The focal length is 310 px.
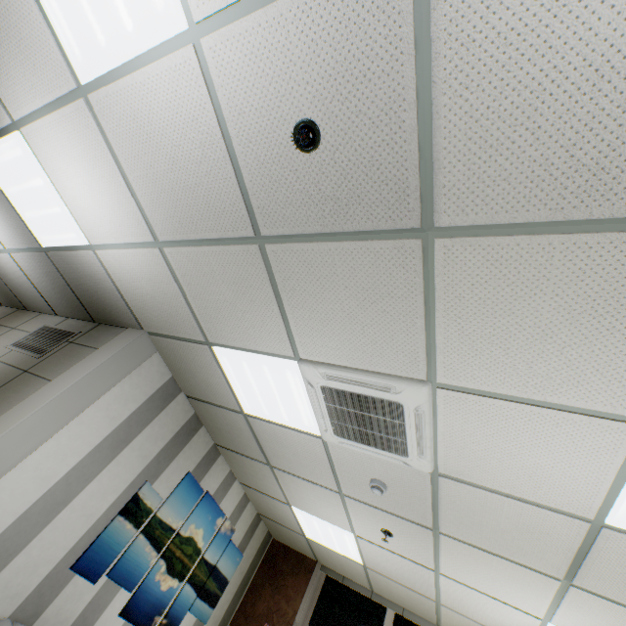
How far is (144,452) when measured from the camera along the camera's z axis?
3564 millimetres

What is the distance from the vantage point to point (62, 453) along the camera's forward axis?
112 inches

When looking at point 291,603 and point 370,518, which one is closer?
point 370,518

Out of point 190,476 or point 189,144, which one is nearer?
point 189,144

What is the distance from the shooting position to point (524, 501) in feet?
7.34

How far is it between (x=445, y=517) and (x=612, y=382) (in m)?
2.03

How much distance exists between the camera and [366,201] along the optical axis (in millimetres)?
1516

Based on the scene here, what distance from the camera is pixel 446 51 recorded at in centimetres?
109

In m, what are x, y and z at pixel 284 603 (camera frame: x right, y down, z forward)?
(-0.48, 4.81, 5.20)

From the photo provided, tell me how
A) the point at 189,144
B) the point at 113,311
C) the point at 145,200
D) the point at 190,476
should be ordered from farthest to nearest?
the point at 190,476 > the point at 113,311 > the point at 145,200 > the point at 189,144

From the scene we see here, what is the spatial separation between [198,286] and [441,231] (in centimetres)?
187

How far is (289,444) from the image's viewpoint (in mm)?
3412

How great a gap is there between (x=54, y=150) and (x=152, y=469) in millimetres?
3326

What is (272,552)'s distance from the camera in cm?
586

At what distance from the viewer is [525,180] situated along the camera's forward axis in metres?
1.19

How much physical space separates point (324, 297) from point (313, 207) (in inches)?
22.4

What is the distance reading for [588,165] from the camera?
109 cm

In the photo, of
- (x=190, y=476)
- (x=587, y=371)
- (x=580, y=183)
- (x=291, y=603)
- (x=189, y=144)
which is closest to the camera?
(x=580, y=183)

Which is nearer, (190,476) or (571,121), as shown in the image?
(571,121)

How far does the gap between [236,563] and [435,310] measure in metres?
5.68

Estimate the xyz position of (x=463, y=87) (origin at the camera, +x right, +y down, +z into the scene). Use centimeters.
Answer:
(54, -81, 112)

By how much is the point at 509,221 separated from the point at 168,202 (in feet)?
6.62

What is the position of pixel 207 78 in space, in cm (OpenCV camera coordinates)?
(-52, -115, 154)
